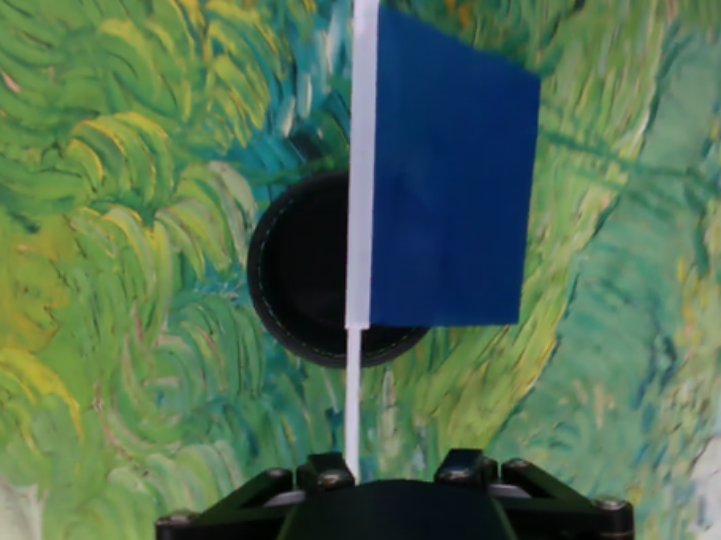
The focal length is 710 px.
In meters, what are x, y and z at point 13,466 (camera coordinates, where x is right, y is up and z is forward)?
(-0.190, -0.108, 0.403)

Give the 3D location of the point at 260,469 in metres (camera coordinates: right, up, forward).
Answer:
(-0.056, -0.113, 0.406)

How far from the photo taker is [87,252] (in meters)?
0.40

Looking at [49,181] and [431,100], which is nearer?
[431,100]

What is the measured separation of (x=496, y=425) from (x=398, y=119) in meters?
0.20

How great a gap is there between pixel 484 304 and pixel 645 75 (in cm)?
17.6

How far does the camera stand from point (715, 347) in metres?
0.41

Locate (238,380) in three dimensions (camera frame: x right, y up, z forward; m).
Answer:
(-0.068, -0.062, 0.404)

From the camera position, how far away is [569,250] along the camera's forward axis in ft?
1.34

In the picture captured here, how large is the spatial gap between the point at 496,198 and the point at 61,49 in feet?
0.81

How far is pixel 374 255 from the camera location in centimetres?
30.7

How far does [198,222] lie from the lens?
400mm

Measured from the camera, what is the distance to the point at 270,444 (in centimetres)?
40.5

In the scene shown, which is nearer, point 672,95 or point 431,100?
point 431,100

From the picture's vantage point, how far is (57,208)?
398mm

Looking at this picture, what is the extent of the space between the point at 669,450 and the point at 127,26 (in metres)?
0.39

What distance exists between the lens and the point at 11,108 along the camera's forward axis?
39.5 centimetres

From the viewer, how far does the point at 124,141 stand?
396 millimetres

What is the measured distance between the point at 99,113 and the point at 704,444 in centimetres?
39.4

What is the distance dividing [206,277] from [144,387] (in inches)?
2.73
